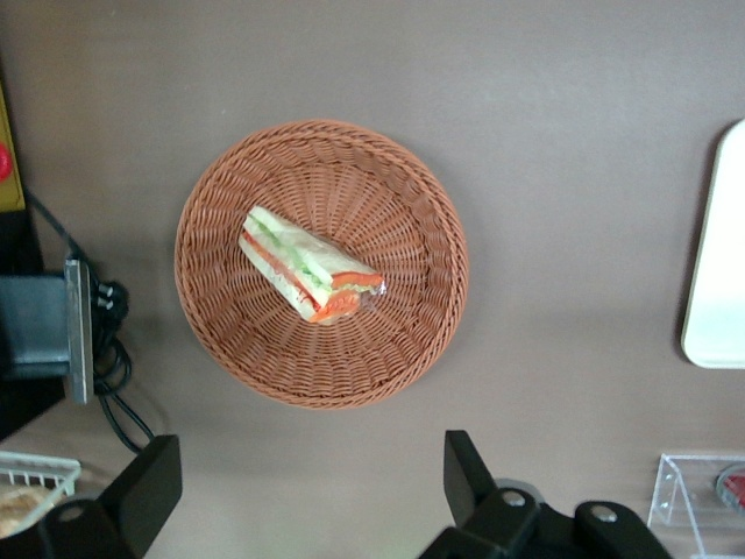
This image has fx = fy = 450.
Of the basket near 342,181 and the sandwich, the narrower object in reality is the sandwich.
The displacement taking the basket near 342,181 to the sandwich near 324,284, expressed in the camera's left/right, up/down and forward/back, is 1.4 cm to the left, 10.7 cm down and 4.5 cm back.
